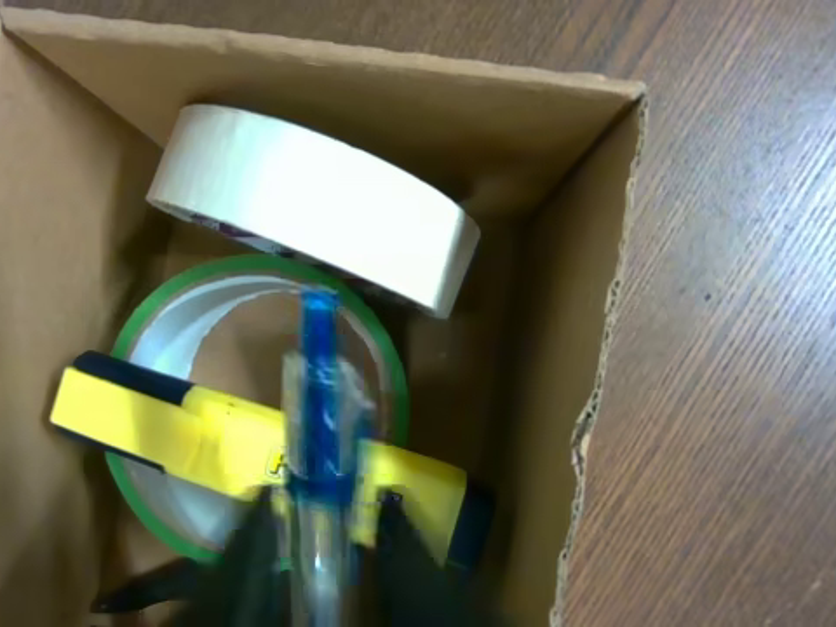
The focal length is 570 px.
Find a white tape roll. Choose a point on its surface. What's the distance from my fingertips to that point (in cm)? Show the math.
Where the fingertips would meet: at (332, 514), depth ≈ 9.5 cm
White tape roll: at (260, 180), depth ≈ 12.5 cm
Forward = object depth − fingertip depth = 12.5 − 9.5 = 3.0 cm
Right of the fingertips ≈ -1.6 cm
Down from the fingertips ≈ -6.3 cm
Total distance = √(forward² + right² + down²) = √(3.0² + (-1.6)² + (-6.3)²) = 7.2 cm
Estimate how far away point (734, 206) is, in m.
0.193
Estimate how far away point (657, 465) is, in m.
0.193
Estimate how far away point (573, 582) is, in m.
0.195
